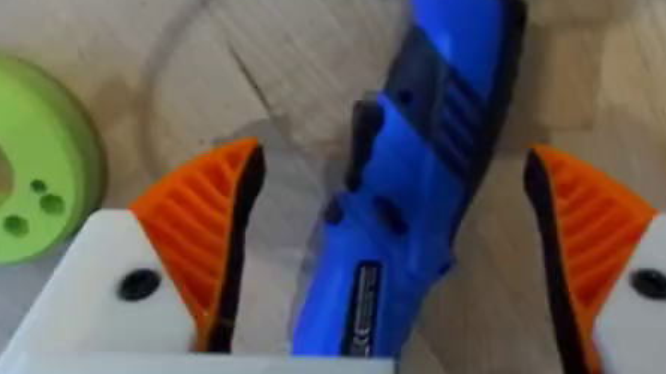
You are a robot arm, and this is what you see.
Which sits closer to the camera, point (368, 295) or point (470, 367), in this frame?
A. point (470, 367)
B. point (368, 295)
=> B. point (368, 295)
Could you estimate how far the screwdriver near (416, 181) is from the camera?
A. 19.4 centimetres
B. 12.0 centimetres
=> A. 19.4 centimetres
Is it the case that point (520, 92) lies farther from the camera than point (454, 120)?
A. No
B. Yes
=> B. Yes
